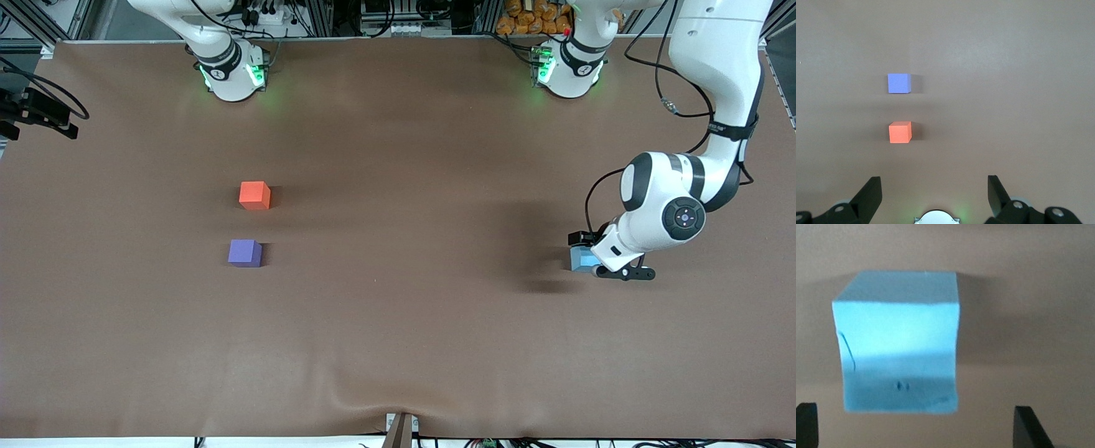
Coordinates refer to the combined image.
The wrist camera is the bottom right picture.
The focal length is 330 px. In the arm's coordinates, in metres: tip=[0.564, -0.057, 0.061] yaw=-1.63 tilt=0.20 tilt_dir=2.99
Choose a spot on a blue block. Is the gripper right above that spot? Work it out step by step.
Blue block: pixel (900, 347)
Going straight down, the gripper lands at: (923, 366)
Offset right in the picture ≈ -0.005 m
Offset up in the picture ≈ 0.045 m
Picture right, in the arm's axes = (cos(yaw), sin(yaw)) = (cos(-1.63), sin(-1.63)) = (-0.059, -0.998)
Picture up, in the arm's axes = (-sin(yaw), cos(yaw)) = (0.998, -0.059)
Move = offset right * picture right + offset up * picture up = -0.005 * (-0.059, -0.998) + 0.045 * (0.998, -0.059) = (0.045, 0.002) m
Goal = tip + move = (0.564, -0.057) + (0.045, 0.002) = (0.609, -0.055) m
Distance to move = sqrt(0.045^2 + 0.002^2) = 0.045 m
Lined up (within 0.02 m)? 0.045 >= 0.02, so no
